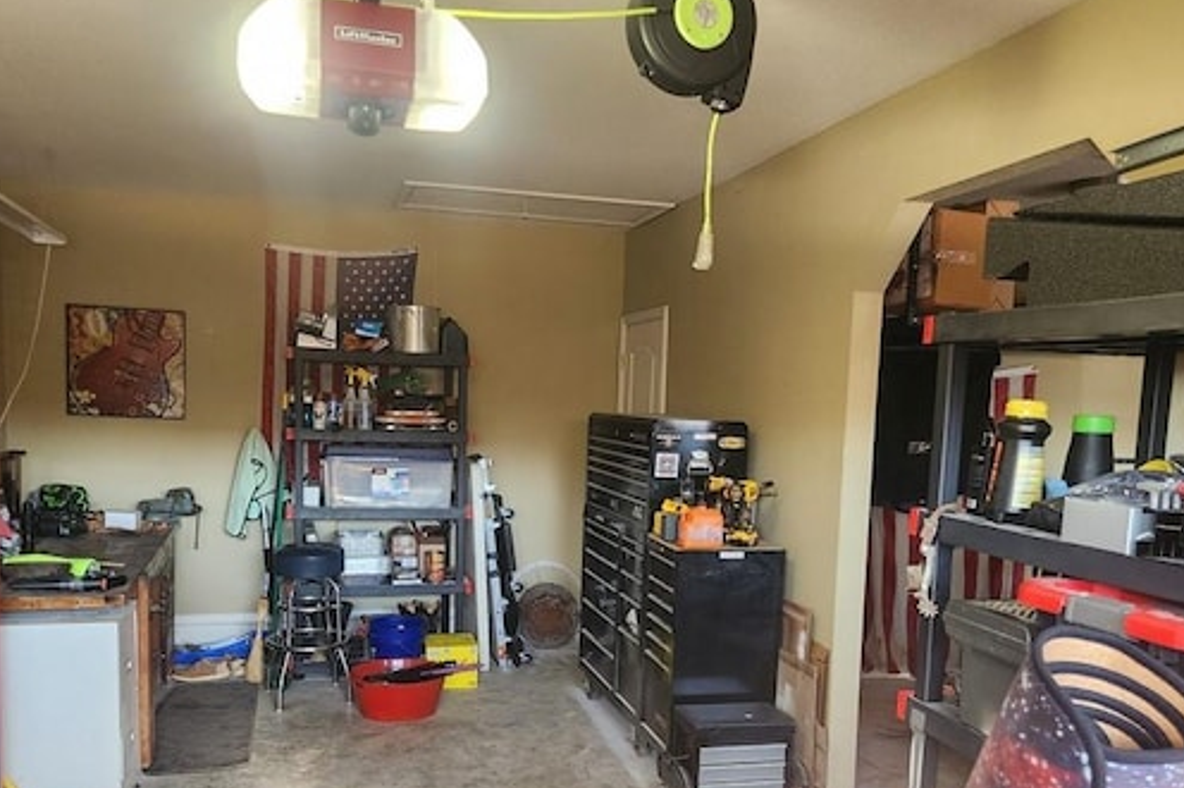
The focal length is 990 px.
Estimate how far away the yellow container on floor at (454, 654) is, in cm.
518.0
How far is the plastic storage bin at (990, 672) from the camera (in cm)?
179.4
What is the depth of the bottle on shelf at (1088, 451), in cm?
179.1
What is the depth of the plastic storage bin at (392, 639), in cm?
507.8
